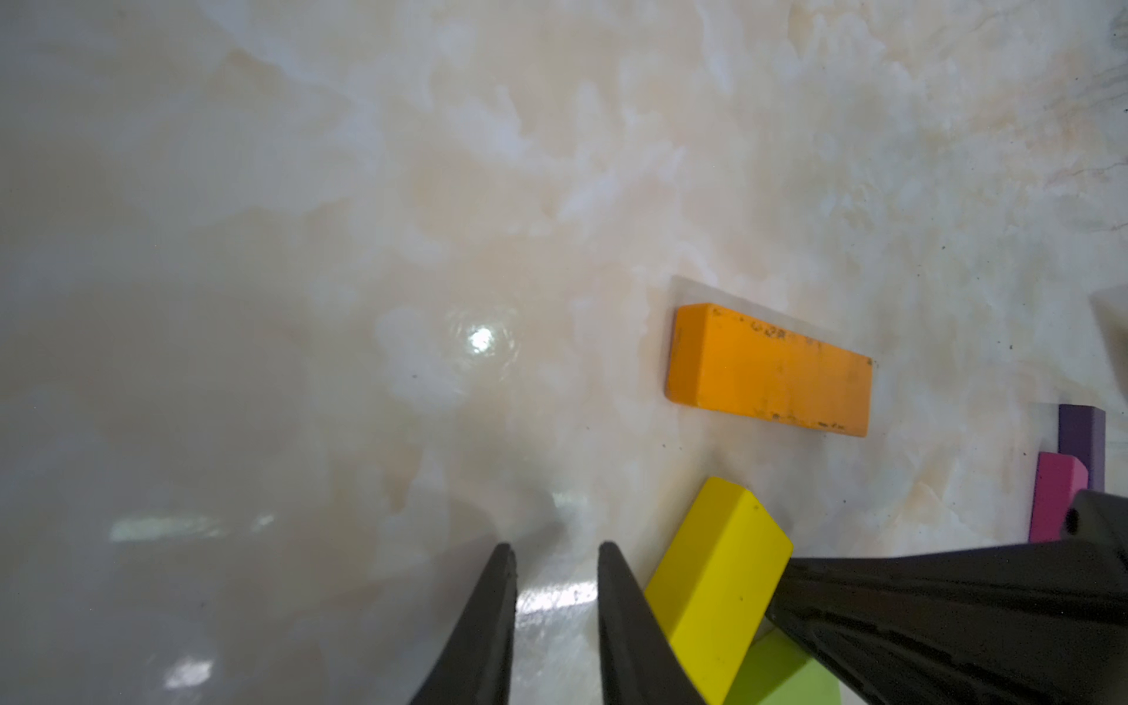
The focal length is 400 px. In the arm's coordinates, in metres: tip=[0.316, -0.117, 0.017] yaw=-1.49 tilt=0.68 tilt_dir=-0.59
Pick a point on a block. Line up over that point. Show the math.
Block: at (749, 368)
Going straight down, the gripper lands at: (545, 553)
Error right in the picture ≈ 0.060 m
Error up in the picture ≈ 0.044 m
Picture right, in the arm's axes = (cos(yaw), sin(yaw)) = (cos(-1.49), sin(-1.49)) = (0.081, -0.997)
Picture up, in the arm's axes = (-sin(yaw), cos(yaw)) = (0.997, 0.081)
Move = error right × picture right + error up × picture up = 0.060 × (0.081, -0.997) + 0.044 × (0.997, 0.081) = (0.049, -0.056) m
New position = tip + move = (0.316, -0.117) + (0.049, -0.056) = (0.365, -0.173) m
Distance to move = √(0.049² + (-0.056)²) = 0.074 m
Lined up before the move (within 0.02 m)? 0.074 ≥ 0.02, so no
